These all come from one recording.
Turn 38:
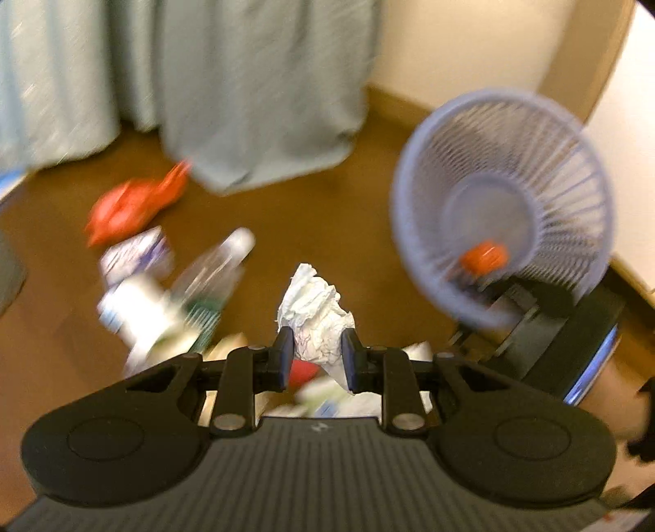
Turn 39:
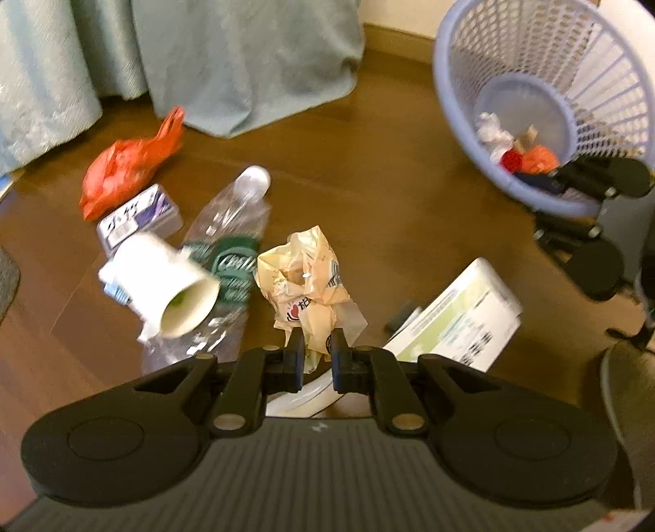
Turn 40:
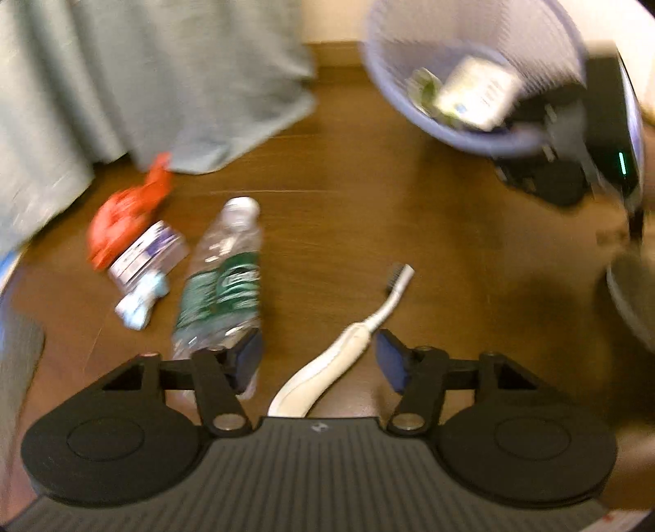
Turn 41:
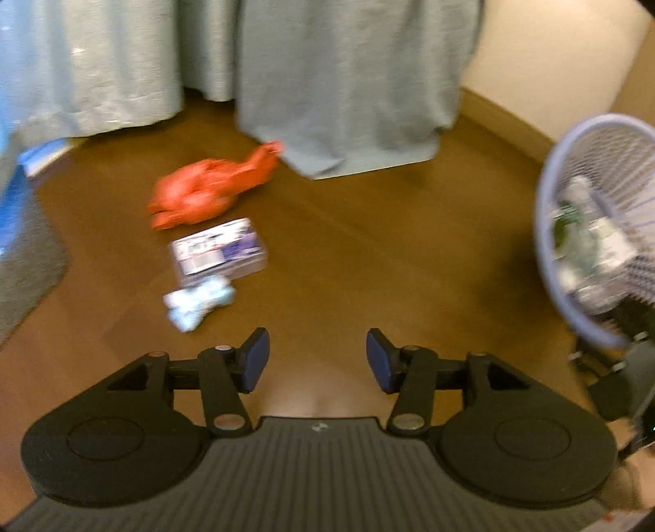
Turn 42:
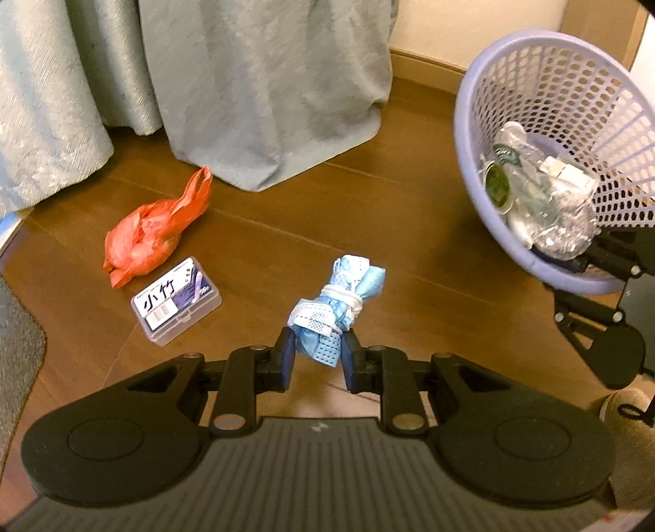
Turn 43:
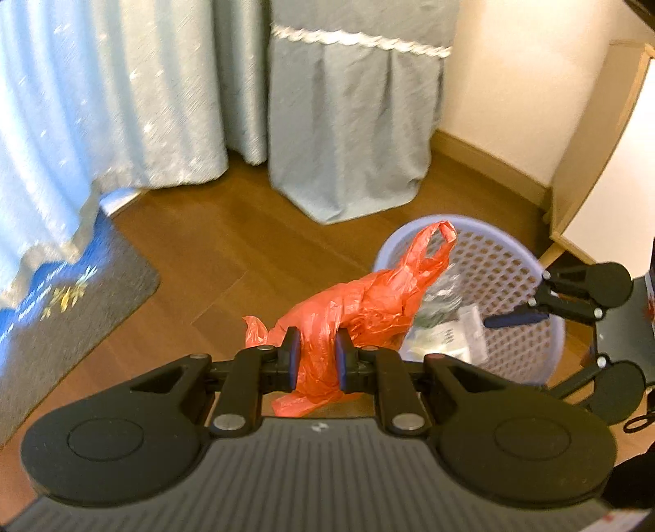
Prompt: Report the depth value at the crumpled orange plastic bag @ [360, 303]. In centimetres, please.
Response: That's 12.9 centimeters.

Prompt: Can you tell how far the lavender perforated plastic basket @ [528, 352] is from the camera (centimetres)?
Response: The camera is 28.1 centimeters from the lavender perforated plastic basket @ [528, 352].

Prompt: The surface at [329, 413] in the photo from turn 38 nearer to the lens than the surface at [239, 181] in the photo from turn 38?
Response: Yes

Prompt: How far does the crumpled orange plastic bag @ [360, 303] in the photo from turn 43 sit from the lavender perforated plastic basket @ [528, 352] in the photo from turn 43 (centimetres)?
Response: roughly 28.1 centimeters

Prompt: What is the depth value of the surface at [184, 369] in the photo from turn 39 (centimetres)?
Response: The surface at [184, 369] in the photo from turn 39 sits about 8.5 centimeters away.

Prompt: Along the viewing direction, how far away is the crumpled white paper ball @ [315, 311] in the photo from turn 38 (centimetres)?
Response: Around 14.5 centimeters.

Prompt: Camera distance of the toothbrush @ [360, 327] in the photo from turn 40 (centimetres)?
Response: The toothbrush @ [360, 327] in the photo from turn 40 sits about 23.9 centimeters away.

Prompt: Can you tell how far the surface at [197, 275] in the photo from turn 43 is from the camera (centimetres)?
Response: I'd estimate 51.3 centimeters.

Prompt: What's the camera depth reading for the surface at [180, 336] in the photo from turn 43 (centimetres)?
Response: Estimated at 43.6 centimeters.

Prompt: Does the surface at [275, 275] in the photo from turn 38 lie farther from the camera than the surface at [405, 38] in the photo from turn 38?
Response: No

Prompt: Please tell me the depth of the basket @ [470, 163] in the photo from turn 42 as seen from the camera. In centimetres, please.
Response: Close to 17.2 centimeters.

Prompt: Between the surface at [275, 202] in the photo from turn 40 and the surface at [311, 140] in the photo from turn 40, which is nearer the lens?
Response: the surface at [275, 202] in the photo from turn 40

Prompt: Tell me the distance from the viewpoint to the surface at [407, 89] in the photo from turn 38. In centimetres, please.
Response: 68.3 centimeters from the camera.

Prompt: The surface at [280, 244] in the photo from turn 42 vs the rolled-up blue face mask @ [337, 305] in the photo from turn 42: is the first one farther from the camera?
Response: Yes

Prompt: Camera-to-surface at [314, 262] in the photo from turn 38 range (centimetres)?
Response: 40.2 centimeters.

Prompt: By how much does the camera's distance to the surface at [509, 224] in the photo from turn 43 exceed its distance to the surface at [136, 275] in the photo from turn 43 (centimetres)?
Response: By about 16.7 centimeters.

